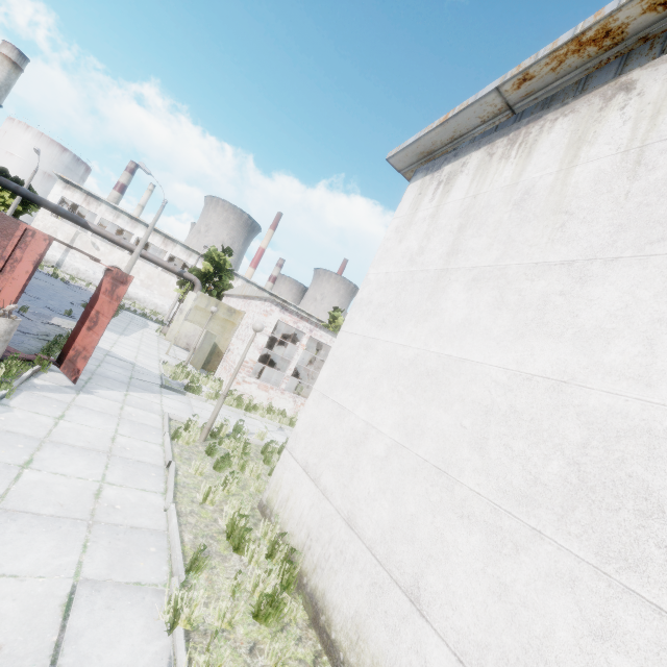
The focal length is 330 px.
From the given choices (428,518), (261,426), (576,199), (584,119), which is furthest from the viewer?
(261,426)

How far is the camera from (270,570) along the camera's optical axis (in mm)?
4848

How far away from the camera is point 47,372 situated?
8.35 m

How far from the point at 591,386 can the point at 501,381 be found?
84 centimetres

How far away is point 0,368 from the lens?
6.95 m

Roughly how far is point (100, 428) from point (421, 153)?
8814mm

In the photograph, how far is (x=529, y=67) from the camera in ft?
15.9

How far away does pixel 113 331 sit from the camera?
17.9 metres

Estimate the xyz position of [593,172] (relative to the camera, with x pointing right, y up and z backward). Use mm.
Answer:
(3065, 1898, -3932)

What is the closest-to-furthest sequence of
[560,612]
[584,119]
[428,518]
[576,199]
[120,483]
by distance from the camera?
[560,612] < [428,518] < [576,199] < [584,119] < [120,483]

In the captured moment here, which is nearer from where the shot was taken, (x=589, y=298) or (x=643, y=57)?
(x=589, y=298)

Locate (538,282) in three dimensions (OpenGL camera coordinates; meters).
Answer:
(2.39, 0.59, -3.88)

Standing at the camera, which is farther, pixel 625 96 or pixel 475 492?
pixel 625 96

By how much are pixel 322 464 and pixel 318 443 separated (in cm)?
43

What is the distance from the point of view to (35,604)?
119 inches

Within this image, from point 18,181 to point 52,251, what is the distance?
94.8 ft

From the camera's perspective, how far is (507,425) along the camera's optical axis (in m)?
3.47

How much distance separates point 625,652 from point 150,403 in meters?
10.4

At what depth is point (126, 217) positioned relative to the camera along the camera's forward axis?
135ft

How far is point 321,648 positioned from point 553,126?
24.8ft

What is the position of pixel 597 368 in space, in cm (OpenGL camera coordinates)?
(241, -32, -304)

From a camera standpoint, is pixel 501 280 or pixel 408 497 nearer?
pixel 408 497

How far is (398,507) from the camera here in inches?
161
